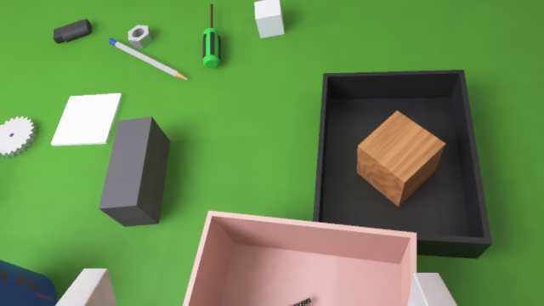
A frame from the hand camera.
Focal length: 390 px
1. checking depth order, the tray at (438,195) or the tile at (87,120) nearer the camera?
tray
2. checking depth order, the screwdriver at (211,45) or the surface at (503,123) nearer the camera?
surface at (503,123)
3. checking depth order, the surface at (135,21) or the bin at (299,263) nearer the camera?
bin at (299,263)
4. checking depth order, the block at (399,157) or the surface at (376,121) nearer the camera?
block at (399,157)
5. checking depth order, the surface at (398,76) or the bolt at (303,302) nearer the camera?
bolt at (303,302)
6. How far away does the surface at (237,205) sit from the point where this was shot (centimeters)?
35.3
